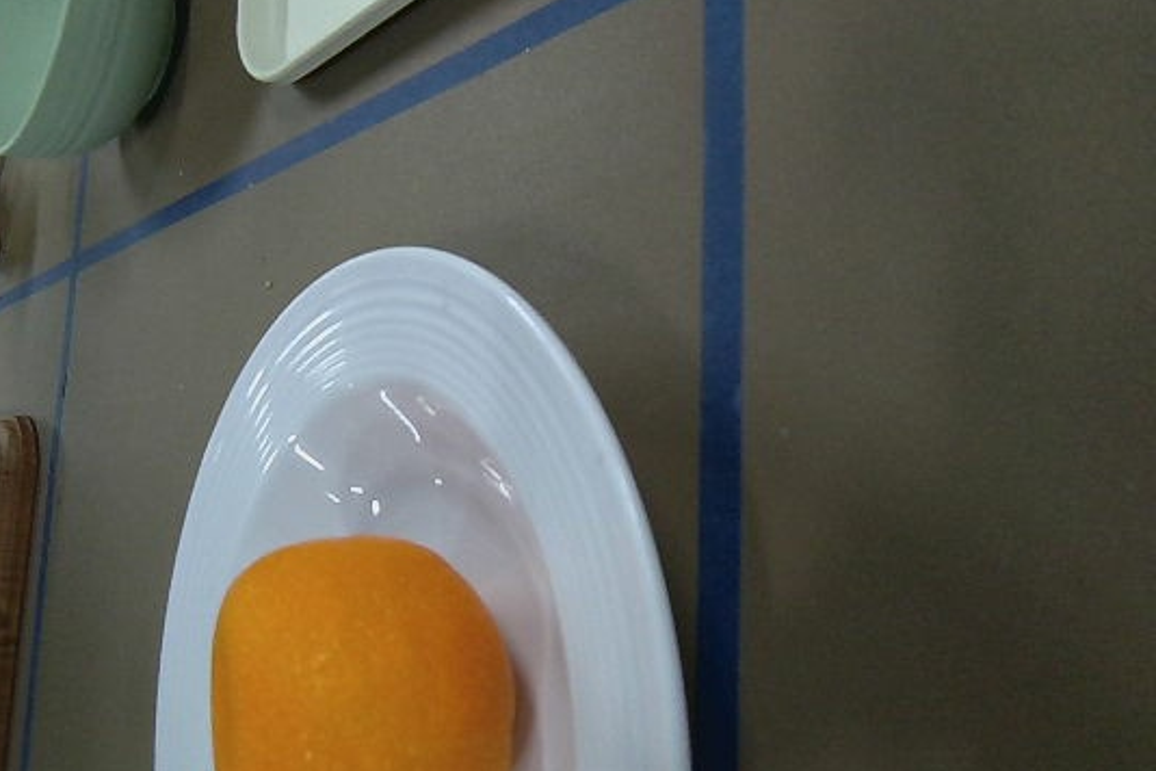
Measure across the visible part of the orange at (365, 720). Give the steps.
True size ≈ 5.9 cm
Endpoints: (213, 720), (511, 720)
Size in pixels = 511 - 213 = 298 px
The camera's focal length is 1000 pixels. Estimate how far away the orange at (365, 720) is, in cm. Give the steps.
Distance from the camera = focal length · true size / size in pixels = 1000 · 5.9 / 298 = 19.8 cm
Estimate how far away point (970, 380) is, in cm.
16.6
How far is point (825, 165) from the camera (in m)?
0.192
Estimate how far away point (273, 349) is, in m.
0.272
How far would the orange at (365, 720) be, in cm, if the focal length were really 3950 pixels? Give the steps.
Distance from the camera = focal length · true size / size in pixels = 3950 · 5.9 / 298 = 78.2 cm
